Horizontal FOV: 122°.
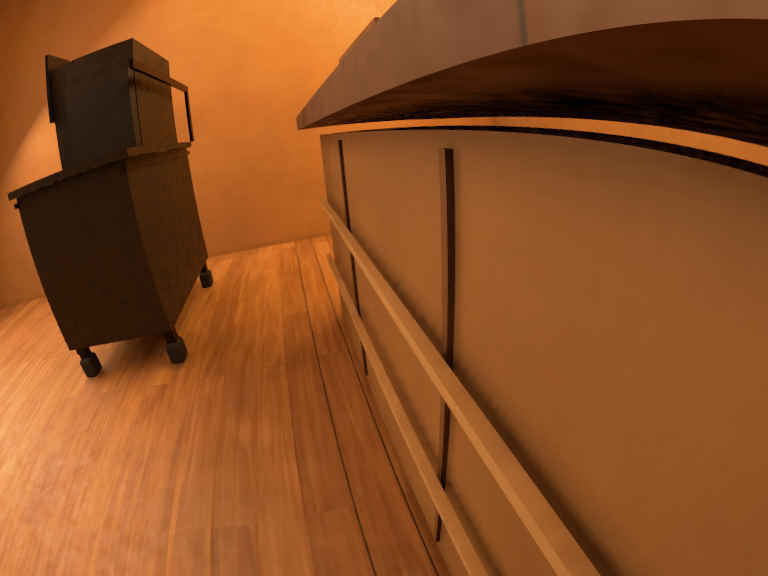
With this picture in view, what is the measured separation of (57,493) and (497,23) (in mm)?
1616

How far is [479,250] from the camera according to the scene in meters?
0.34

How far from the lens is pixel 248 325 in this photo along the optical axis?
71.56 inches

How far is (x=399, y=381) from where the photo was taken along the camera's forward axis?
2.665 ft

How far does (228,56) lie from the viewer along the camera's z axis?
2309mm

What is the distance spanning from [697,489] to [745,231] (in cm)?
13.9

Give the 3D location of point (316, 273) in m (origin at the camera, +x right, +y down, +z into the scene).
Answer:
(-0.452, -0.097, 2.393)

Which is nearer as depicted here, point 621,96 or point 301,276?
point 621,96

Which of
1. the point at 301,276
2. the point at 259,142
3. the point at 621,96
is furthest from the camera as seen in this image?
the point at 259,142

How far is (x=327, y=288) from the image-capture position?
216.4cm

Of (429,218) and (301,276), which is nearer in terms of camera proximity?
(429,218)

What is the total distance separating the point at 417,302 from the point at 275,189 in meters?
2.64

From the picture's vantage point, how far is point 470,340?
403mm

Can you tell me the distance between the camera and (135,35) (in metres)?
1.96

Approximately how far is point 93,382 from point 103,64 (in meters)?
1.54

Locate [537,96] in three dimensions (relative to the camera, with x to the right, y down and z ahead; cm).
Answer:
(14.5, -18.1, 28.7)

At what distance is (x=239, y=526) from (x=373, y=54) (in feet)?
3.55

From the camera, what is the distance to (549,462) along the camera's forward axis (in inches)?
10.71

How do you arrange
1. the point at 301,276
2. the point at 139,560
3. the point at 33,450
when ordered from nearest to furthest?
the point at 139,560 < the point at 33,450 < the point at 301,276

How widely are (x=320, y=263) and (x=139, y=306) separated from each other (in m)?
1.40

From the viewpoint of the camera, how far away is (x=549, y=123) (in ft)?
7.95

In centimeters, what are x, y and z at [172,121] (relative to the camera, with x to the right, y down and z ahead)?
(-125.8, -99.1, 173.8)

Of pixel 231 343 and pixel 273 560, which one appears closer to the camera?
pixel 273 560
